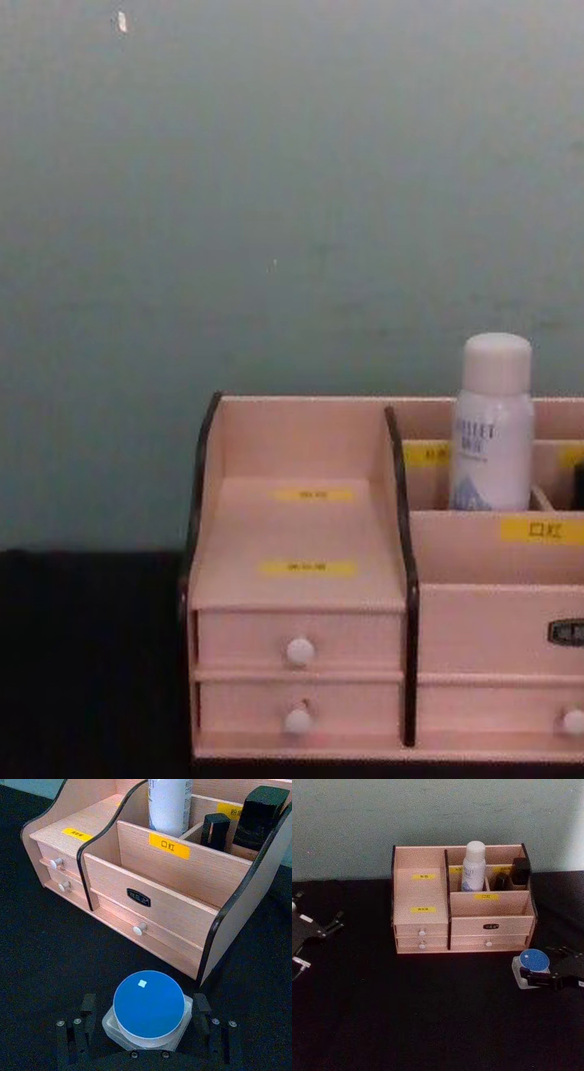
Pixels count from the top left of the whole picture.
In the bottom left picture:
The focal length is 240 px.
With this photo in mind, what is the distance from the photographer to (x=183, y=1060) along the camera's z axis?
0.10 meters

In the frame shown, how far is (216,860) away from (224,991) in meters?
0.13

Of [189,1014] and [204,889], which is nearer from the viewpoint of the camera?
[189,1014]

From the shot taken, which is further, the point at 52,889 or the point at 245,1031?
the point at 52,889

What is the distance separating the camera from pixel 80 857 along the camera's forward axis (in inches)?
10.10

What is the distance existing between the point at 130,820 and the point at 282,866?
242mm

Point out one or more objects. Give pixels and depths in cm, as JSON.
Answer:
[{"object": "watermelon frost", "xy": [148, 1005], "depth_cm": 16.8}]

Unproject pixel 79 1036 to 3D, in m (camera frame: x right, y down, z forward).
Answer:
(-0.035, 0.058, 0.123)

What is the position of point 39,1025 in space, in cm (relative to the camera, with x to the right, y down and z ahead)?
(-10.3, 9.7, 22.4)

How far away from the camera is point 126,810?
11.07 inches

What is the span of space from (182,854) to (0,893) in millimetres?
287

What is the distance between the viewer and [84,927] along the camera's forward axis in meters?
0.31

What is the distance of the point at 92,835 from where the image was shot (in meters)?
0.30

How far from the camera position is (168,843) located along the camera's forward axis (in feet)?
0.81

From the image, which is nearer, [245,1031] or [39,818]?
[245,1031]

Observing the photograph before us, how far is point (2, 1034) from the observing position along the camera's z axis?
0.717 feet

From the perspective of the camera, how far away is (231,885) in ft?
0.76

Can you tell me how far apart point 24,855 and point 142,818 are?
0.26 metres
